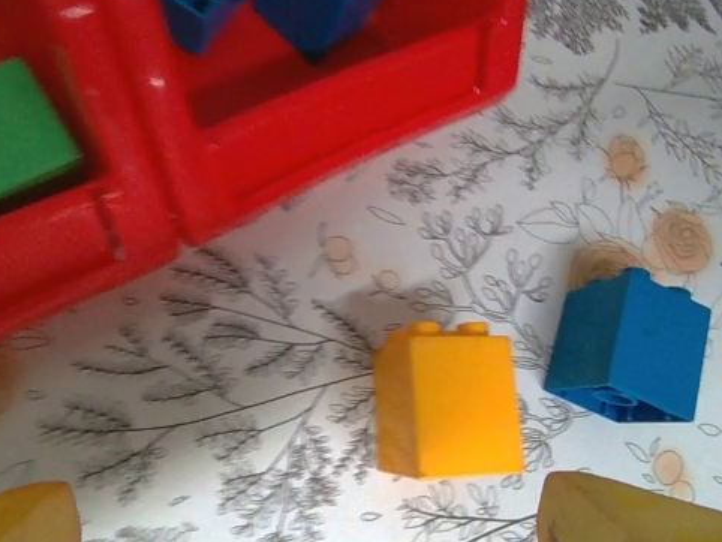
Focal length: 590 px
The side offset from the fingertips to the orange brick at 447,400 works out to 39 millimeters right.
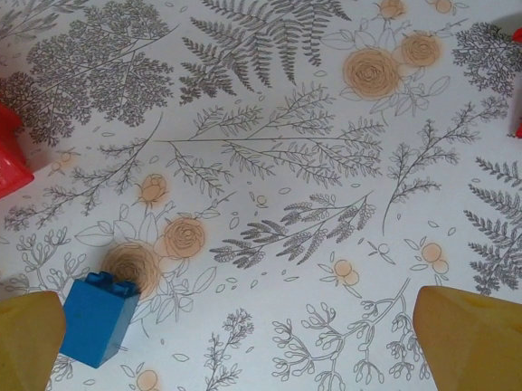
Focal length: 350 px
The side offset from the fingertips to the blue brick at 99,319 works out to 75 millimeters left.
